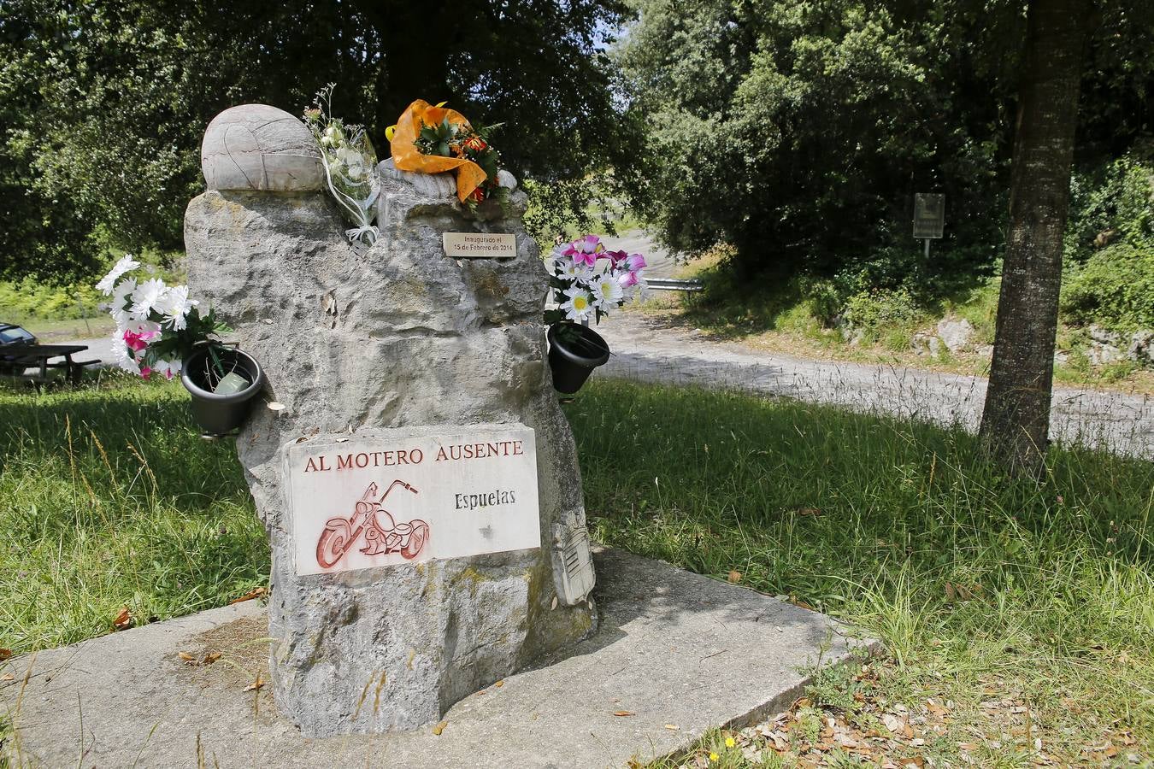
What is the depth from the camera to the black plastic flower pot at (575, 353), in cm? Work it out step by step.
Edges: (571, 322), (571, 394)
Actual span across the view ~ 30.3 cm
Apparent span = 394 - 322 = 72 px
Focal length ~ 790 px
Depth = focal length * actual span / apparent span = 790 * 30.3 / 72 = 332.5 cm
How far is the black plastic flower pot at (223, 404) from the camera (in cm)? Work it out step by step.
Edges: (219, 343), (219, 436)
Actual span across the view ~ 31.5 cm
Apparent span = 436 - 343 = 93 px
Depth = focal length * actual span / apparent span = 790 * 31.5 / 93 = 267.6 cm
